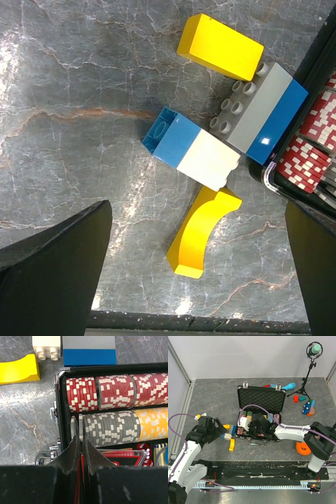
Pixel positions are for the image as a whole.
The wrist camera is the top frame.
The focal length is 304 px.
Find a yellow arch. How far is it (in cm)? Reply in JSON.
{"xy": [200, 231], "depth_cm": 25.4}
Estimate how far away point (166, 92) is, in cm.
21.5
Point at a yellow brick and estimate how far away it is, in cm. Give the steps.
Pixel: (220, 47)
Edge pixels: (184, 31), (257, 64)
Size in the image = sqrt((257 - 184)^2 + (64 - 31)^2) = 80 px
Actual size ≈ 5.4 cm
Distance = focal length * actual size / size in the image = 304 * 5.4 / 80 = 20.5 cm
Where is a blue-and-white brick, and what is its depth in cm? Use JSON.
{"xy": [190, 147], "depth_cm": 20.0}
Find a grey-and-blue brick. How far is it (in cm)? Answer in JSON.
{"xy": [261, 112], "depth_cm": 21.4}
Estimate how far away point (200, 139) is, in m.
0.20
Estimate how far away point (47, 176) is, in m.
0.20
